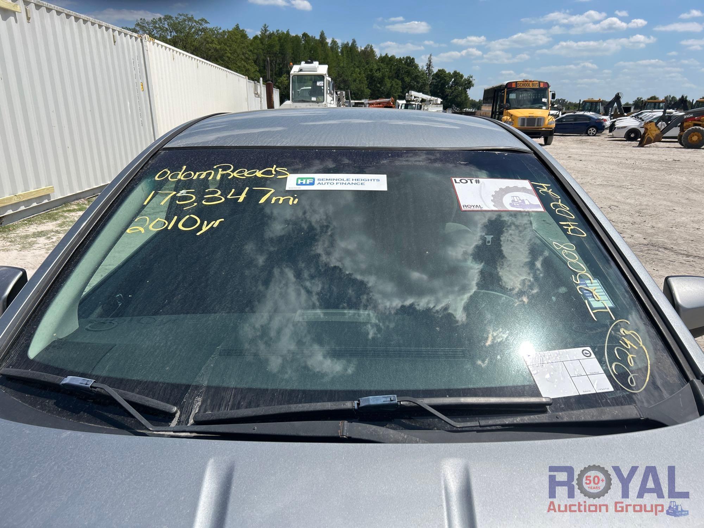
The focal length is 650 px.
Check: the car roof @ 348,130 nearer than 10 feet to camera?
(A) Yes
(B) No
(A) Yes
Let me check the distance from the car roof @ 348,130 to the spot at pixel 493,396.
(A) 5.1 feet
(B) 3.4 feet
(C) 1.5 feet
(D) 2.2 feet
(B) 3.4 feet
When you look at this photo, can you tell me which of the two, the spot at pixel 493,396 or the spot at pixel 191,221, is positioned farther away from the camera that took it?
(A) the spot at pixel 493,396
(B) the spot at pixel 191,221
(B) the spot at pixel 191,221
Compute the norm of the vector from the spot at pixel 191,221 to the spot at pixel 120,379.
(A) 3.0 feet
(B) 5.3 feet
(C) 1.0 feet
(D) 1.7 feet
(D) 1.7 feet
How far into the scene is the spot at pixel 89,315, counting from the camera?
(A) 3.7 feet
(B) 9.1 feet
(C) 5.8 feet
(C) 5.8 feet
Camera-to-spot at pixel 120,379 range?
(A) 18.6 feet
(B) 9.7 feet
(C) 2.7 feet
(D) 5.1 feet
(D) 5.1 feet
